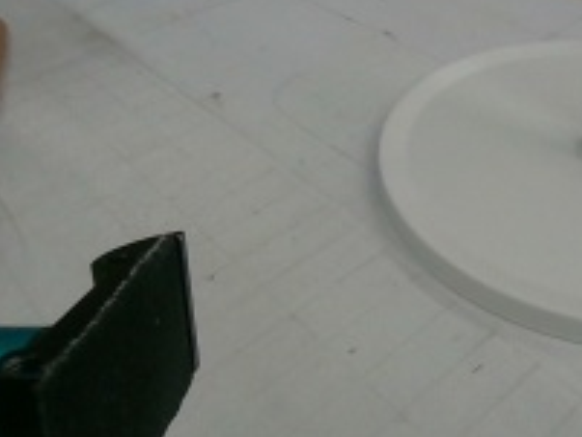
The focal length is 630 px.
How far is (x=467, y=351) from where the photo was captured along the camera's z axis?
0.705 feet

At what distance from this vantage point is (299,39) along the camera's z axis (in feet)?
1.339

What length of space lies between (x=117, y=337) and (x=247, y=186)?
0.223m

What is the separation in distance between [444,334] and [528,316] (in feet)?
0.101

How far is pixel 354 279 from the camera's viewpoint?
0.812 feet

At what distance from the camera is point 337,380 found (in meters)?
0.214

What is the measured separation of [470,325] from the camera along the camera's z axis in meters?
0.222

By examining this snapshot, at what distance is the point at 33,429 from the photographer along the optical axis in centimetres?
6.6

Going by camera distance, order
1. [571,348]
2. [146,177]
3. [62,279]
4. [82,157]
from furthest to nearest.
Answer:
[82,157], [146,177], [62,279], [571,348]

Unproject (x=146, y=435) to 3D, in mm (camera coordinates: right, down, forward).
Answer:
(-19, 29, 85)

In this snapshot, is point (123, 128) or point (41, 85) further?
point (41, 85)

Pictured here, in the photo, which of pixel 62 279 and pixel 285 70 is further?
pixel 285 70

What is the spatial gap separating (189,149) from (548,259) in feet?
0.614

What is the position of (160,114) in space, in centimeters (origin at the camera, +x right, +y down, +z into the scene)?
(-6.9, -5.7, 35.8)

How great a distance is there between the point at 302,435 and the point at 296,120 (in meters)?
0.184

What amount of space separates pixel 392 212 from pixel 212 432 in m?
0.114

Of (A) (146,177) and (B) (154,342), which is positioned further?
(A) (146,177)

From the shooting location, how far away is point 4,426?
0.067 meters

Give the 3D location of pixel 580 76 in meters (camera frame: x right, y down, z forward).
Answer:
(0.153, -0.075, 0.317)

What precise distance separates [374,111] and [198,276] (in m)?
0.137

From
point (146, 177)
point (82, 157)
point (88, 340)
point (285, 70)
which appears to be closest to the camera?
point (88, 340)

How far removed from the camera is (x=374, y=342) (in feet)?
0.735

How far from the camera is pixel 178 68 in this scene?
0.395 m
